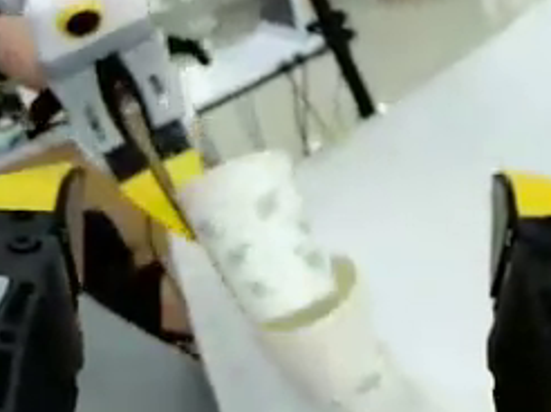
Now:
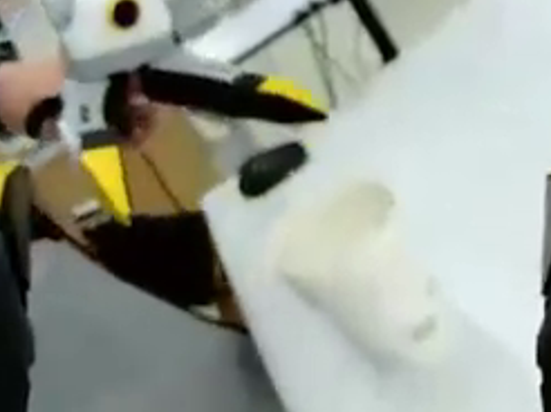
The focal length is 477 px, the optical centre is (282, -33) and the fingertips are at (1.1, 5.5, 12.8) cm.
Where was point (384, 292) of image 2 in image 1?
[330, 346]
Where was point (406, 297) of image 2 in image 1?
[352, 353]
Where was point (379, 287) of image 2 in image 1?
[327, 342]
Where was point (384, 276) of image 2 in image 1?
[332, 331]
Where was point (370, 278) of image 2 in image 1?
[320, 332]
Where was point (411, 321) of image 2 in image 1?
[355, 375]
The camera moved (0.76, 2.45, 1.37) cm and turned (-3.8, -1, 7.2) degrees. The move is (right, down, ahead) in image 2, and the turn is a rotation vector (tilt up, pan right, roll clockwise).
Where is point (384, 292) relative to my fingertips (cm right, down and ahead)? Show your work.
Same point in image 1: (330, 346)
Lens distortion: too large to triangulate
Estimated depth ≈ 18.1 cm
Right of the camera ≈ 4.7 cm
Down from the camera ≈ 15.2 cm
From the fingertips = (right, down, depth) - fingertips = (4.7, 15.2, 18.1) - (1.1, 5.5, 12.8) = (3.6, 9.7, 5.3) cm
Would the fingertips close on that exact spot? no
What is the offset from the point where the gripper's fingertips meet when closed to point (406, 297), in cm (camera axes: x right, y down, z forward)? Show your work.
Same point in image 1: (352, 353)
Lens distortion: too large to triangulate
Estimated depth ≈ 18.6 cm
Right of the camera ≈ 6.1 cm
Down from the camera ≈ 16.2 cm
From the fingertips = (right, down, depth) - fingertips = (6.1, 16.2, 18.6) - (1.1, 5.5, 12.8) = (5.0, 10.7, 5.8) cm
Would the fingertips close on that exact spot? no
